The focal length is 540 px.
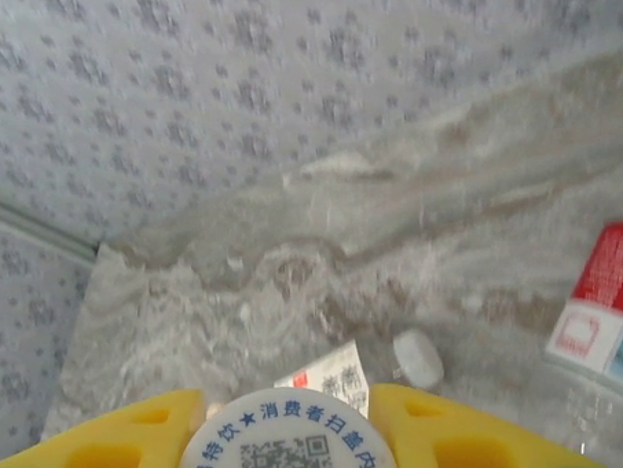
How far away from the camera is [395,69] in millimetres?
504

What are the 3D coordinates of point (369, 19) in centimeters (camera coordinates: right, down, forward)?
(4.9, -18.4, 45.6)

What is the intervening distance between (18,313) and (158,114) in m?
0.427

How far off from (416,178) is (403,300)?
0.119 m

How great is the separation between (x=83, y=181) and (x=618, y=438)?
66.6 centimetres

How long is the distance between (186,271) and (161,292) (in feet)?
0.159

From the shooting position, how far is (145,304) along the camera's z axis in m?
0.698

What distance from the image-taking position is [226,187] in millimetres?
712

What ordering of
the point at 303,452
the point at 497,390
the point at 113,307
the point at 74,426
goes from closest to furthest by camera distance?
the point at 303,452 < the point at 497,390 < the point at 74,426 < the point at 113,307

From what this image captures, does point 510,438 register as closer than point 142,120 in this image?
Yes

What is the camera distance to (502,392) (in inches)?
14.79

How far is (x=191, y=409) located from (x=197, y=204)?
69.1 cm

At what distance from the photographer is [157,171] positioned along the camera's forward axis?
692 mm

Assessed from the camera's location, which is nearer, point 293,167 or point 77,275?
point 293,167

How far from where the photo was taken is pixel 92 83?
551mm

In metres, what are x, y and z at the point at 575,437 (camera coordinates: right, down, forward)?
(0.159, 0.123, 0.338)

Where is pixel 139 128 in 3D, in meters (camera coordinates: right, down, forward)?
(-0.202, -0.124, 0.615)

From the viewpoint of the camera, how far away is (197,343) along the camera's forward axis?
0.598 m

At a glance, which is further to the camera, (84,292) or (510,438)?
(84,292)

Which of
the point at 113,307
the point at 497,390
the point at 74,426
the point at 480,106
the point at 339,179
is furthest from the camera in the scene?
the point at 113,307

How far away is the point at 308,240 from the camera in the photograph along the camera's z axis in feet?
1.824

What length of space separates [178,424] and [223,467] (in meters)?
0.010

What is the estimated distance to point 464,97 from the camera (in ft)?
1.664
